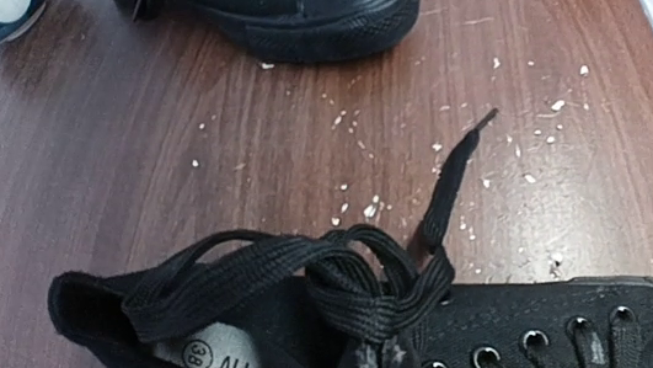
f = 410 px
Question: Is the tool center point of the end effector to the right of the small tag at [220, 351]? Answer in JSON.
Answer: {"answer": true}

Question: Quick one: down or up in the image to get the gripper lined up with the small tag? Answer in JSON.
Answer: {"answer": "down"}

